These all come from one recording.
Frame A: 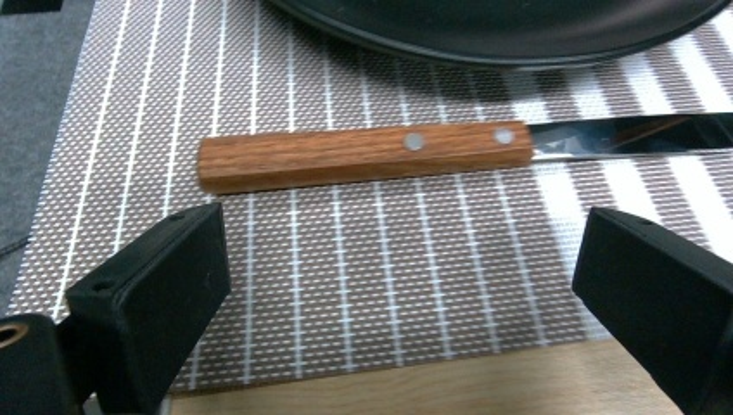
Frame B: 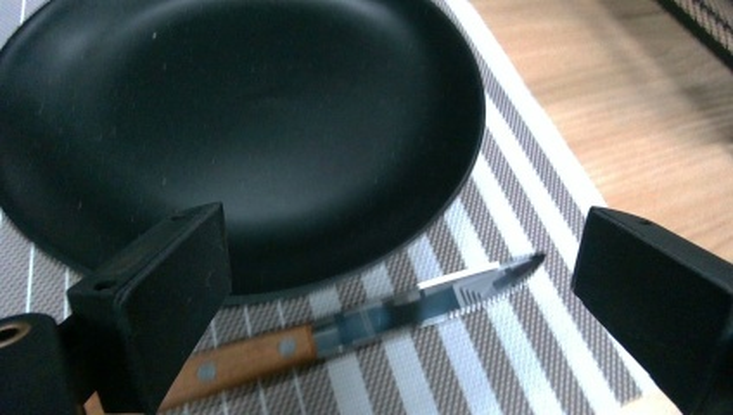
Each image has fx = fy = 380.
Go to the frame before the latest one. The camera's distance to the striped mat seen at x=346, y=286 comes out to 102 millimeters.
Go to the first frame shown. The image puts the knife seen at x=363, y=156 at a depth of 107 millimeters.
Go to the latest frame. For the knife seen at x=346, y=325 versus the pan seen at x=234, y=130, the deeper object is the pan.
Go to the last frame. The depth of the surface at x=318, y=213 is 159 millimeters.
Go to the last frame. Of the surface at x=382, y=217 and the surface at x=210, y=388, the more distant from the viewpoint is the surface at x=382, y=217.
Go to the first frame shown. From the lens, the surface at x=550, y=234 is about 110 millimeters away.
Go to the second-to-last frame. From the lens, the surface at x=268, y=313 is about 99 millimeters away.
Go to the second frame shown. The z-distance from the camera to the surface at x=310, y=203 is 162 millimeters.
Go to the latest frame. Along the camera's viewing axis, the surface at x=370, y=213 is 157 millimeters out.
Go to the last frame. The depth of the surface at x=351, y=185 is 168 millimeters.
